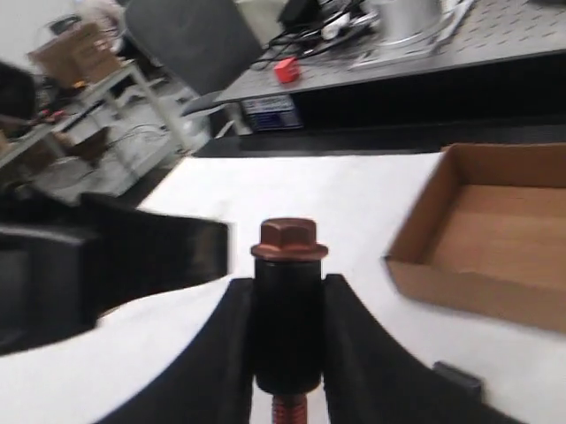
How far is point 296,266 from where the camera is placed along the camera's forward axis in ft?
0.341

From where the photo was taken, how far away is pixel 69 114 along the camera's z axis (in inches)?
94.39

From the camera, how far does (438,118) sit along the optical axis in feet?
1.990

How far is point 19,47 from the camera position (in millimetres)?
3634

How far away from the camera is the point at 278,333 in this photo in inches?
4.12

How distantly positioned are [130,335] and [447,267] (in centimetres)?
38.8

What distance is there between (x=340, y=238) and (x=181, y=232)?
33.4cm

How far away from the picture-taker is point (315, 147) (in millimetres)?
707

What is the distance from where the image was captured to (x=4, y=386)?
0.584m

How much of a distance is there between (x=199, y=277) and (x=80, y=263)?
75 millimetres

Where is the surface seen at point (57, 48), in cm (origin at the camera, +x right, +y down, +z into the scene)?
(-127.9, -83.1, 245.5)

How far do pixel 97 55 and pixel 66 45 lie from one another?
0.163 metres

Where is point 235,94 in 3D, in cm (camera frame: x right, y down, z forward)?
(-10.4, -20.8, 89.2)

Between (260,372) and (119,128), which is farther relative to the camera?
(119,128)

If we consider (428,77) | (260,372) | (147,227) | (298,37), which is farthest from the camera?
(298,37)

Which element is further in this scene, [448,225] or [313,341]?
[448,225]

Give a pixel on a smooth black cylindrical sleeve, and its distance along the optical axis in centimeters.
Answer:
[288,339], 10.5 centimeters

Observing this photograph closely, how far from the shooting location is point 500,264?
378mm
